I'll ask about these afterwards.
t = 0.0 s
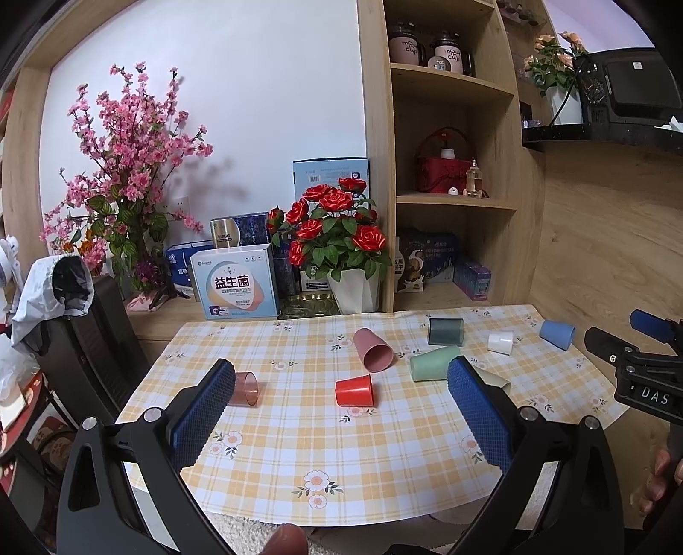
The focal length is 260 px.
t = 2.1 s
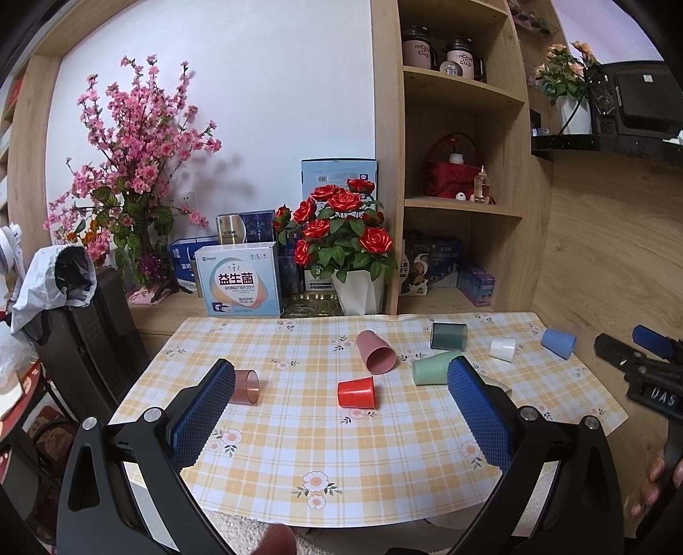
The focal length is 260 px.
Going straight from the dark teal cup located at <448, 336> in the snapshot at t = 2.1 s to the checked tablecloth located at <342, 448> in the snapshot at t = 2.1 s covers thirty-eight centimetres.
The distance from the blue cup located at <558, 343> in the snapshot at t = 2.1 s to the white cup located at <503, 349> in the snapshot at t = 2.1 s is twenty-one centimetres.
